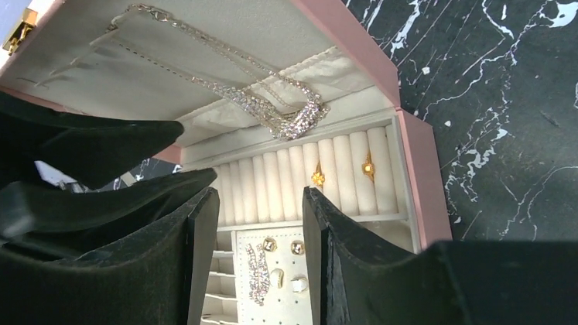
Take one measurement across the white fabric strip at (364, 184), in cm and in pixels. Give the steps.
True size ≈ 5.8 cm
Endpoints: (357, 132), (368, 214)
Size in pixels = √((368 - 357)² + (214 - 132)²) = 83 px
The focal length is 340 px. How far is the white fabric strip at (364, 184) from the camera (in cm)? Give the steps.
Distance from the camera = focal length · true size / size in pixels = 340 · 5.8 / 83 = 23.8 cm
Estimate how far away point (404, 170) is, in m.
0.21
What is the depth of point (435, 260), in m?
0.04
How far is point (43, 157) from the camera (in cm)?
18.4
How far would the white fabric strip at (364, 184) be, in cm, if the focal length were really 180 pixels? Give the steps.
Distance from the camera = focal length · true size / size in pixels = 180 · 5.8 / 83 = 12.6 cm
